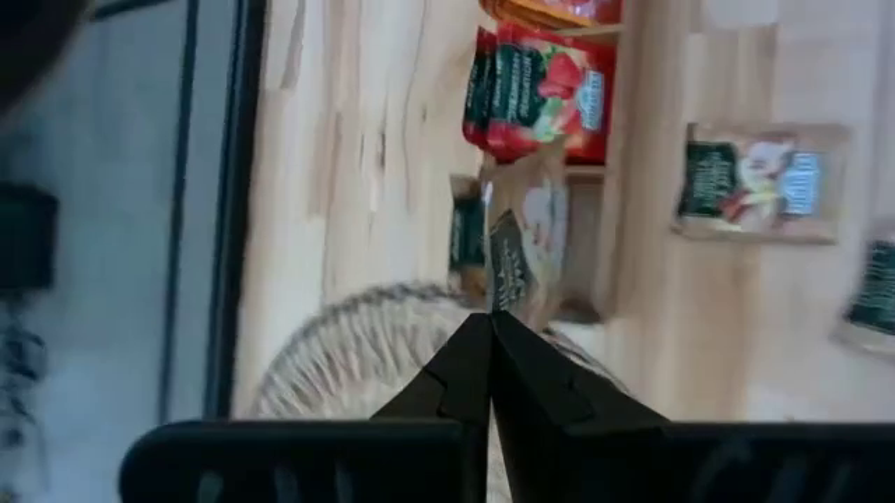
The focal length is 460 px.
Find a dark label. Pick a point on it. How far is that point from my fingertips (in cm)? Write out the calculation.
Where the fingertips would meet: pixel (491, 335), depth ≈ 11.0 cm
Dark label: pixel (871, 313), depth ≈ 22.3 cm
Forward = object depth - fingertip depth = 22.3 - 11.0 = 11.3 cm
Right of the fingertips ≈ 20.0 cm
Down from the fingertips ≈ 1.0 cm
Straight-line distance = √(forward² + right² + down²) = √(11.3² + 20.0² + 1.0²) = 23.0 cm
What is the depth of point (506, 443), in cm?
8.7
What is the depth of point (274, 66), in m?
0.417
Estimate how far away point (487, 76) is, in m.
0.251
